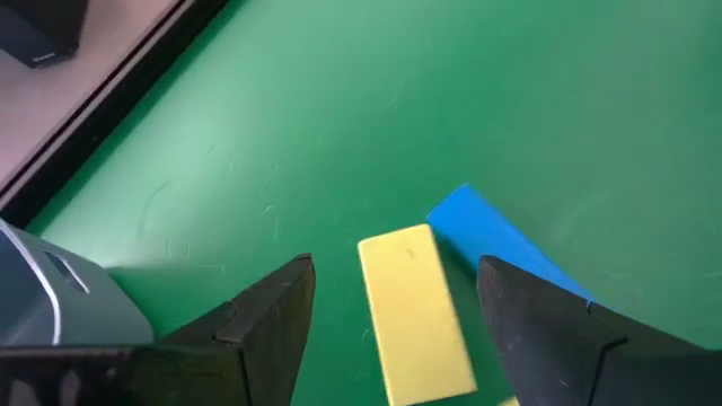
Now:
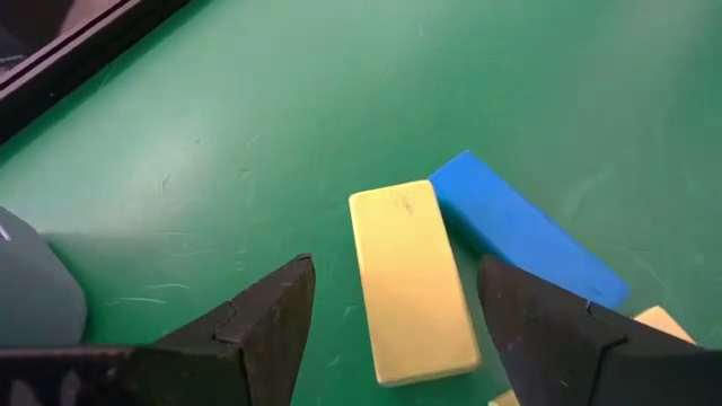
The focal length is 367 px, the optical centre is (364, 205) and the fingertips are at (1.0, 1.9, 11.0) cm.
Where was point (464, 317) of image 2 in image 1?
[461, 351]
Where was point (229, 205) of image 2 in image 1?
[258, 239]
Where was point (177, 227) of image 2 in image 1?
[215, 259]
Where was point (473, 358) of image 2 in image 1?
[470, 386]
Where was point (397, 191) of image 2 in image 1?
[399, 236]
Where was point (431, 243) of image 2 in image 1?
[430, 284]
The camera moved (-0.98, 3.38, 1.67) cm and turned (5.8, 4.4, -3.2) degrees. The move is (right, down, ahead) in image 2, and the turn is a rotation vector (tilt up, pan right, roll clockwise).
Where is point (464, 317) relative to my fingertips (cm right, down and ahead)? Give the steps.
In image 1: (461, 351)
Lens distortion: small
Without the rotation = (461, 351) rotated by (-5.8, -4.4, 3.2) degrees = (426, 398)
Disparity in y = 398 − 317 = 81 px
Pixels from centre = 398 − 205 = 193 px
Depth = (focal length × move down − pixels from centre × move ahead) ÷ disparity = (367 × 3.38 − 193 × 1.67) ÷ 81 = (1240.46 − 322.31) ÷ 81 = 918.15 ÷ 81 = 11.3 cm
Right of the camera = (x − centre x) × depth ÷ focal length = (464 − 364) × 11.3 ÷ 367 = 3.1 cm
Down from the camera = (y − centre y) × depth ÷ focal length = (317 − 205) × 11.3 ÷ 367 = 3.4 cm
Offset = (right, down, depth) − fingertips = (3.1, 3.4, 11.3) − (1.0, 1.9, 11.0) = (2.1, 1.5, 0.3) cm
Between the fingers? maybe
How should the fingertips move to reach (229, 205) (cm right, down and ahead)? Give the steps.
In image 1: (258, 239)
Lens distortion: small
Without the rotation = (258, 239) rotated by (-5.8, -4.4, 3.2) degrees = (222, 271)
Disparity in y = 271 − 205 = 66 px
Pixels from centre = 271 − 205 = 66 px
Depth = (focal length × move down − pixels from centre × move ahead) ÷ disparity = (367 × 3.38 − 66 × 1.67) ÷ 66 = (1240.46 − 110.22) ÷ 66 = 1130.24 ÷ 66 = 17.1 cm
Right of the camera = (x − centre x) × depth ÷ focal length = (229 − 364) × 17.1 ÷ 367 = -6.3 cm
Down from the camera = (y − centre y) × depth ÷ focal length = (205 − 205) × 17.1 ÷ 367 = 0.0 cm
Offset = (right, down, depth) − fingertips = (-6.3, 0.0, 17.1) − (1.0, 1.9, 11.0) = (-7.3, -1.9, 6.1) cm
Between the fingers? no
